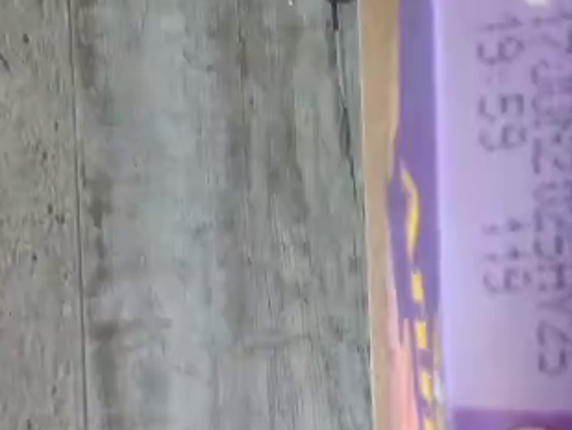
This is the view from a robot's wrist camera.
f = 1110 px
Q1. how far pixel (330, 308) from pixel (67, 232)
I need it in cm. Roughly is fine. Tell me briefly.
A1. Close to 9 centimeters.

Q2. how far pixel (256, 199) from pixel (69, 230)
I need it in cm. Roughly is fine. Tell me briefly.
A2. Close to 6 centimeters.

Q3. how far pixel (345, 310) from pixel (97, 419)
I need it in cm. Roughly is fine. Tell me briefly.
A3. Close to 9 centimeters.

Q4. What distance separates pixel (97, 419) from the camera in cm? Roughly is fine. Tell me briefly.
A4. Approximately 37 centimeters.

Q5. how far away is pixel (345, 310) from the camera in this shot
I need it in cm. Roughly is fine. Tell me briefly.
A5. About 37 centimeters from the camera.

Q6. In this picture, how far from the camera is pixel (330, 308) in cm? Roughly is fine. Tell me briefly.
A6. About 37 centimeters from the camera.

Q7. Tell me the distance from the viewpoint to pixel (256, 199). I need it in cm. Roughly is fine. Answer in a sentence.
A7. It's 37 centimeters away.

Q8. Guess how far pixel (69, 230) is from the lens. I need it in cm. Roughly is fine. Answer in a sentence.
A8. It's 37 centimeters away.

